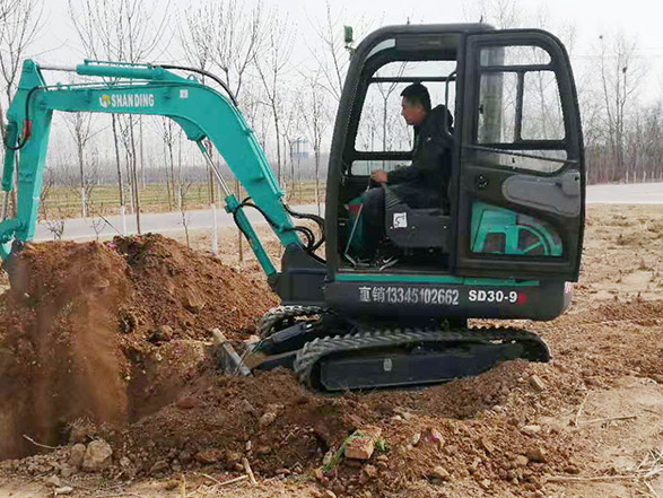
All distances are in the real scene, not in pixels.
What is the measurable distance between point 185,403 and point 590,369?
11.3 ft

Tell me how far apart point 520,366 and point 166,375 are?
288 cm

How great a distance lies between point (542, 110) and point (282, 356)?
2.72 meters

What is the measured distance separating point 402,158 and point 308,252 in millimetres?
1179

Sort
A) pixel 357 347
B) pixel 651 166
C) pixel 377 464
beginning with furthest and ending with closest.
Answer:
pixel 651 166, pixel 357 347, pixel 377 464

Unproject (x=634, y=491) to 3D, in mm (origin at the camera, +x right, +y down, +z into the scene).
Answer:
(1806, 1453, 4452)

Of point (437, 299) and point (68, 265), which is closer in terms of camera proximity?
point (437, 299)

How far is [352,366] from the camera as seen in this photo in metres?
5.62

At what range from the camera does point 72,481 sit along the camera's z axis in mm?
4710

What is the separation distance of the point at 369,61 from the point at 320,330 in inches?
88.1

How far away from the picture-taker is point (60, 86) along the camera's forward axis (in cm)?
635

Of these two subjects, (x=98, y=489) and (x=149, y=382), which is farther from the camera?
(x=149, y=382)

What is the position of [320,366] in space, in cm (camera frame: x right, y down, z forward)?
(-9, 91, 563)

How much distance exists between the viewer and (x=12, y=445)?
5726mm

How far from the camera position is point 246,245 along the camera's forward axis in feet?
52.4

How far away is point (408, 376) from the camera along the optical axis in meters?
5.73

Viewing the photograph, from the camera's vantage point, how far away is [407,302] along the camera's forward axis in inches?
221

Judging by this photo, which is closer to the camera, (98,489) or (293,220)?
(98,489)

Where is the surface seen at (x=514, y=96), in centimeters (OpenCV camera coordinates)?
(131, -109, 539)

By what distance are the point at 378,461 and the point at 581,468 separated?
4.38 ft

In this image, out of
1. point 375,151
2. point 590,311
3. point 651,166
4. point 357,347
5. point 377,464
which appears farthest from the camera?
point 651,166

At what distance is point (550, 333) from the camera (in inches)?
323

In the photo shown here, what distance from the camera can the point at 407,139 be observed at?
6.39 meters
